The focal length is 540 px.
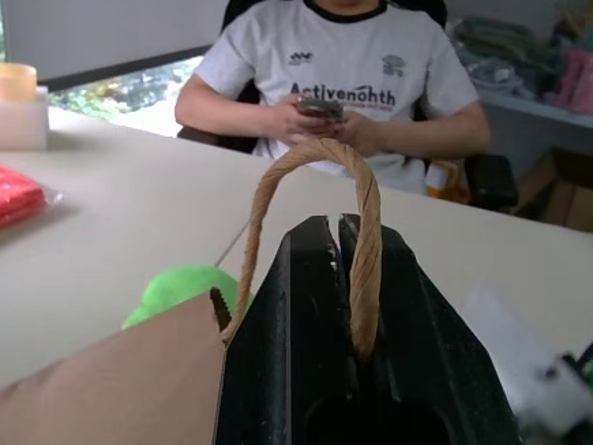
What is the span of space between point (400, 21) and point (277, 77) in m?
0.266

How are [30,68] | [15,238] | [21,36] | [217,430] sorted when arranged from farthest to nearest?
[21,36], [30,68], [15,238], [217,430]

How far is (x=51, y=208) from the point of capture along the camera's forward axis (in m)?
0.509

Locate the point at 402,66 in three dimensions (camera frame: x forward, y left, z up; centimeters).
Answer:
(104.0, -20.6, 30.4)

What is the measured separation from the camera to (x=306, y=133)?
37.07 inches

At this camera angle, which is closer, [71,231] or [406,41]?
[71,231]

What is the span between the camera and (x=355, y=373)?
6.0cm

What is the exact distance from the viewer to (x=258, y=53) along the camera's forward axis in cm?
108.9

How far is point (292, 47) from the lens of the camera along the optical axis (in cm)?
105.7

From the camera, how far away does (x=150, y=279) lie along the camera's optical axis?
1.437 feet

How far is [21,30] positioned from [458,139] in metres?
0.835

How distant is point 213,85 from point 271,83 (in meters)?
0.120

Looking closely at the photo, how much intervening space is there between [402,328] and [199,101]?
103.8cm

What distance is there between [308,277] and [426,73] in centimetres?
106.9

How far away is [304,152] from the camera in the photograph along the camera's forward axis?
0.109 meters

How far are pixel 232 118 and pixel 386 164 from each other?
0.306 meters

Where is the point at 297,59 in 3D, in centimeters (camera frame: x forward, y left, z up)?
(105.6, -0.2, 32.4)

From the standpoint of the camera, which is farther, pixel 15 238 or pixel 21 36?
pixel 21 36

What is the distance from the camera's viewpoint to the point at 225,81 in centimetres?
109.4

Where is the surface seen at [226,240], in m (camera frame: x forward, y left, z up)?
(0.506, 0.065, -0.017)

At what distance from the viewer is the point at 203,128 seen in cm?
105.2

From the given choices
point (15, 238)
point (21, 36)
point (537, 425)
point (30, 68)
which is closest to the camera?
point (537, 425)

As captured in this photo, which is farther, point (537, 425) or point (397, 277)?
point (537, 425)
